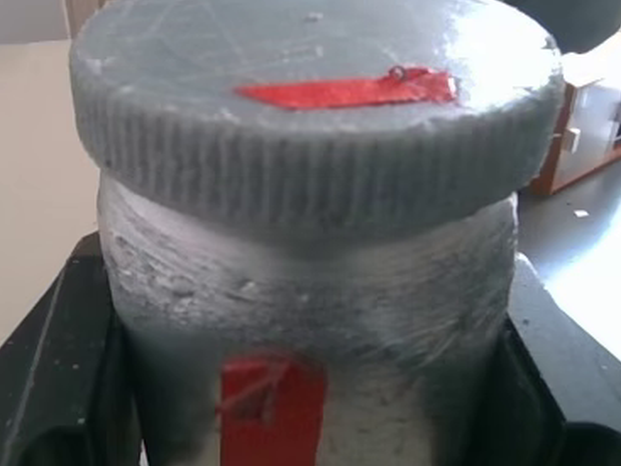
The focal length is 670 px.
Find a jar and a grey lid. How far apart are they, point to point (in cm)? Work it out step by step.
Jar: at (310, 348), depth ≈ 6.0 cm
Grey lid: at (317, 109), depth ≈ 5.5 cm
Gap in the image plane ≈ 2.1 cm
Depth gap = 6.0 - 5.5 = 0.5 cm
Total distance = √(gap in the image plane² + depth gap²) = √(2.1² + 0.5²) = 2.2 cm
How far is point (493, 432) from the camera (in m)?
0.07
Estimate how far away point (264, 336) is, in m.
0.06
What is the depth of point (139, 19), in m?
0.07
